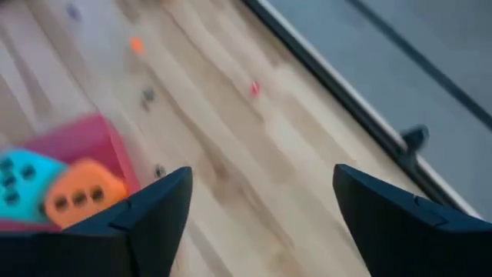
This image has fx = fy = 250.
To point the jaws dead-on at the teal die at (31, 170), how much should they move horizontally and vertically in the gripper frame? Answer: Left 0.284 meters, then down 0.097 meters
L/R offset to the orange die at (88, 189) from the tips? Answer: Left 0.207 meters
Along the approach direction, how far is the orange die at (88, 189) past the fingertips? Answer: 0.173 meters
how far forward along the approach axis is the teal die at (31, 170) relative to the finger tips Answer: 0.188 meters
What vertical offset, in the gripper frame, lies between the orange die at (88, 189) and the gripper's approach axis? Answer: Down 0.116 meters
